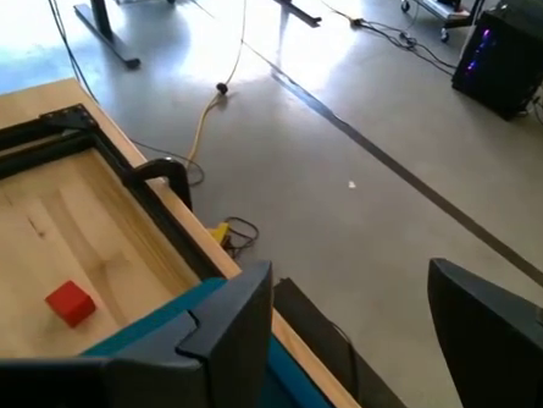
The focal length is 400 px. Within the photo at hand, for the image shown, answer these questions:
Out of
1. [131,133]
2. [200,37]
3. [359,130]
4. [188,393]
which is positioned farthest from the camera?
[200,37]

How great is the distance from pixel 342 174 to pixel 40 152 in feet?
4.959

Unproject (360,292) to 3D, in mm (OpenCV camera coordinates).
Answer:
(345, 340, 1492)

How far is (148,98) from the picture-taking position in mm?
2188

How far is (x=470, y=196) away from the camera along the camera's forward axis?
1.901 m

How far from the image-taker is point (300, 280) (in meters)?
1.506

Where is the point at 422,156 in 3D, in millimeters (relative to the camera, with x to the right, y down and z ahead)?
(826, -257, 2079)

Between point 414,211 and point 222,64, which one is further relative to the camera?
point 222,64

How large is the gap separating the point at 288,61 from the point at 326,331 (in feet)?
7.075

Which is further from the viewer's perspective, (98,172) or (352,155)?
(352,155)

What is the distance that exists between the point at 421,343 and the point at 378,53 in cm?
218.1

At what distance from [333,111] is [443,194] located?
79.4cm

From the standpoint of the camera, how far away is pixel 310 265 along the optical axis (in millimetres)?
1558

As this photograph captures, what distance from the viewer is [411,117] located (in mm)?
2310

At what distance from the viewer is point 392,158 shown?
6.714 ft

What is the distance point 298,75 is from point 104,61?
112.6 centimetres

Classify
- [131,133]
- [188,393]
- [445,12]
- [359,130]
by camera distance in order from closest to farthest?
[188,393] → [131,133] → [359,130] → [445,12]

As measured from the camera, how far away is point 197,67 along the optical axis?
242.7cm

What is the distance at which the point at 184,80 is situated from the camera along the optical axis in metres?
2.337

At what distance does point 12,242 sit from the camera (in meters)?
0.494

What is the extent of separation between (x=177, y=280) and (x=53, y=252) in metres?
0.149

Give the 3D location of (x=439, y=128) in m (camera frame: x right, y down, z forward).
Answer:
(1.009, -0.450, 2.270)

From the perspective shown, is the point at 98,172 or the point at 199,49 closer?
the point at 98,172
